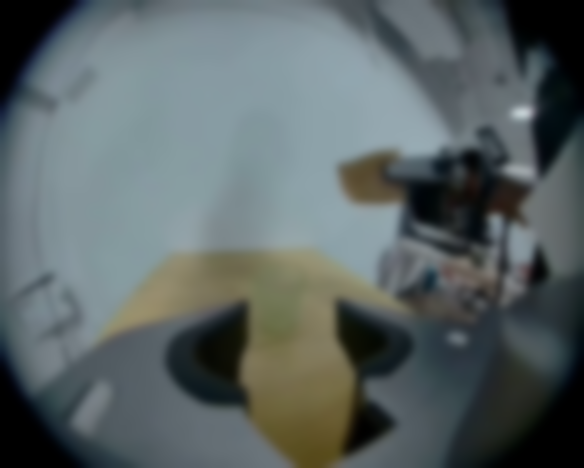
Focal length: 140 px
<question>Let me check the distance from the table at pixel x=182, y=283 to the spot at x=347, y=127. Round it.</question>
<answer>88 cm</answer>
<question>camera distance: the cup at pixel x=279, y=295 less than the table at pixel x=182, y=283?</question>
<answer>Yes</answer>
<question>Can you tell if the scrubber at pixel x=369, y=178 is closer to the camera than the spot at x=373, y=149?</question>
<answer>Yes</answer>
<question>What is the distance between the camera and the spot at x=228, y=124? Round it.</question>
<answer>40 cm</answer>
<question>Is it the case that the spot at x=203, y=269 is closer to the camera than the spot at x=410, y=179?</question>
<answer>No</answer>
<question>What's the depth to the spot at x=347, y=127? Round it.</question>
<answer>55 cm</answer>
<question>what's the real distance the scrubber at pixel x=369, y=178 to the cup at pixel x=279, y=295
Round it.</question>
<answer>18 cm</answer>
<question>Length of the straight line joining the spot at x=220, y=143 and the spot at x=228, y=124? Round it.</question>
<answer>8 cm</answer>
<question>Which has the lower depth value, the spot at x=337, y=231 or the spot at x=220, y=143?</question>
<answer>The spot at x=220, y=143</answer>
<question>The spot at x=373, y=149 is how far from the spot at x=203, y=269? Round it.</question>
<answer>96 cm</answer>
